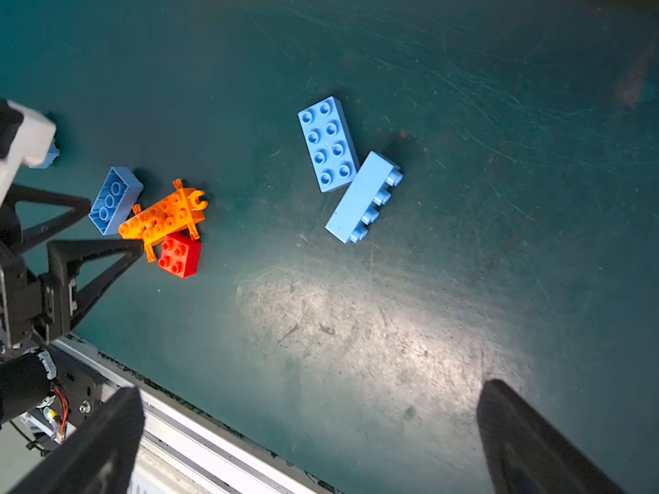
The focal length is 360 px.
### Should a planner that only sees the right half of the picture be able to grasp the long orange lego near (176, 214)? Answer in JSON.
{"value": "no"}

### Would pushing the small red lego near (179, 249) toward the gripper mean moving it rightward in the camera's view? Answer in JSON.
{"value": "yes"}

